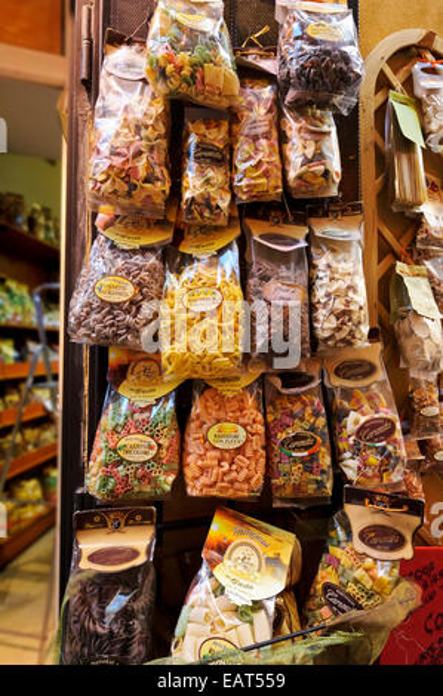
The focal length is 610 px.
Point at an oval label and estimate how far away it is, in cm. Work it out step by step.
Pixel: (381, 538)
Endpoints: (359, 533), (405, 542)
Apparent span = sqrt((405 - 359)^2 + (542 - 533)^2) = 47 px
Physical span ≈ 7.3 cm
Distance from the camera = focal length * physical span / apparent span = 610 * 7.3 / 47 = 94.7 cm
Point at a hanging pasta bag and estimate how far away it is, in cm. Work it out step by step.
Pixel: (135, 433)
Endpoints: (129, 499), (141, 353)
Apparent span = sqrt((141 - 129)^2 + (499 - 353)^2) = 146 px
Physical span ≈ 23.9 cm
Distance from the camera = focal length * physical span / apparent span = 610 * 23.9 / 146 = 99.9 cm
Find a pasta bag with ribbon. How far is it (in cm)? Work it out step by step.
Pixel: (128, 135)
Endpoints: (120, 34), (132, 212)
Apparent span = sqrt((132 - 120)^2 + (212 - 34)^2) = 178 px
Physical span ≈ 28.1 cm
Distance from the camera = focal length * physical span / apparent span = 610 * 28.1 / 178 = 96.3 cm
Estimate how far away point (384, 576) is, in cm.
94.0
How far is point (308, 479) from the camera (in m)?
1.015
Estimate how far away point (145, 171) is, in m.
0.948
